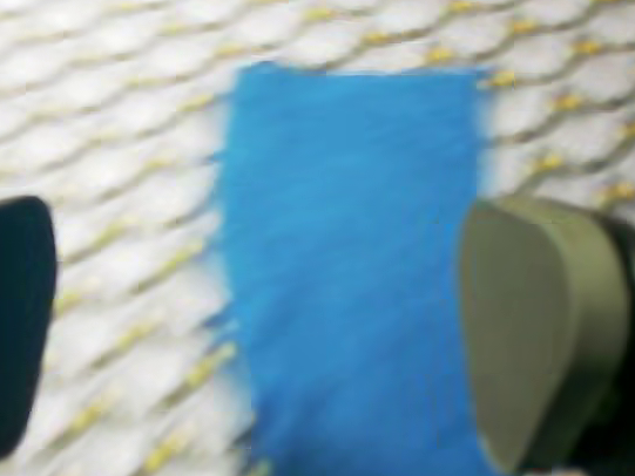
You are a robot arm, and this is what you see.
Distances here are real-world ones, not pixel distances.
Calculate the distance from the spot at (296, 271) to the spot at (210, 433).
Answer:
Approximately 0.061 m.
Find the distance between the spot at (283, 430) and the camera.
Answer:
Approximately 0.196 m.
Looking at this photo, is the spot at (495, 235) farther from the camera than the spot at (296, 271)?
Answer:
No.
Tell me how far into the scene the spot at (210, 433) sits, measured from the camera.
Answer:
Approximately 0.196 m.
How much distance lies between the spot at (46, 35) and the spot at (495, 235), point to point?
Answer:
Approximately 0.234 m.
